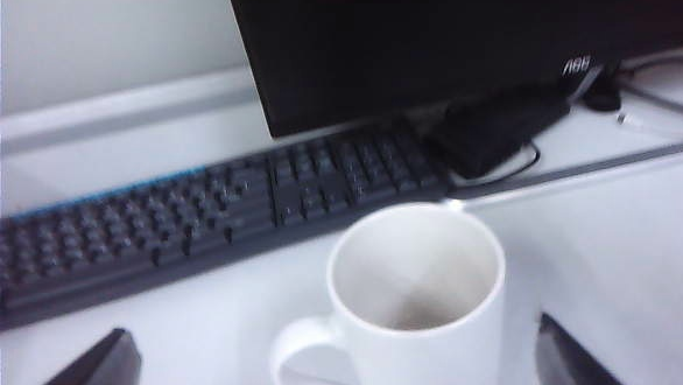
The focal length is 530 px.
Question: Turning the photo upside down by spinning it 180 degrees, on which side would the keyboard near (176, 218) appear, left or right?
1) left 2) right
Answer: 2)

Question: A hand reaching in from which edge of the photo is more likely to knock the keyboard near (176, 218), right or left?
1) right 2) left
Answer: 2)

